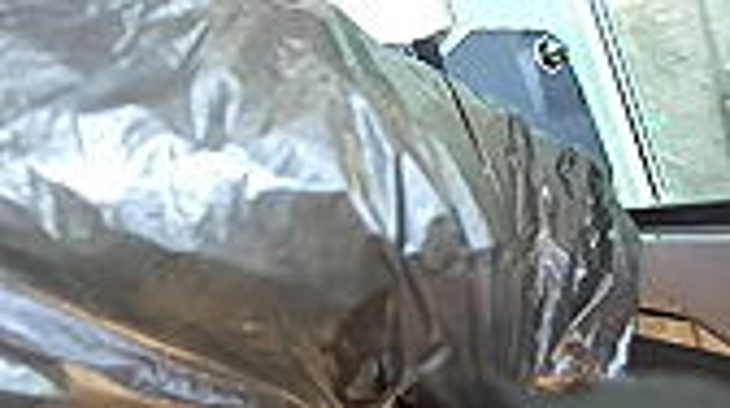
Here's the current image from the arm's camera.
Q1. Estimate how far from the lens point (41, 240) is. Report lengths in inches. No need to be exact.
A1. 3 in

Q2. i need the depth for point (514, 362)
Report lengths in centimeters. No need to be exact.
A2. 13 cm

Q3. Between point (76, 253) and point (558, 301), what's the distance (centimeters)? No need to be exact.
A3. 14 cm

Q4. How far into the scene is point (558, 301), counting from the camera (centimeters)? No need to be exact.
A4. 14 cm

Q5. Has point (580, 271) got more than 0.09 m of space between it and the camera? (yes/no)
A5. yes

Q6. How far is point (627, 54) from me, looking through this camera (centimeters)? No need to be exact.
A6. 89 cm

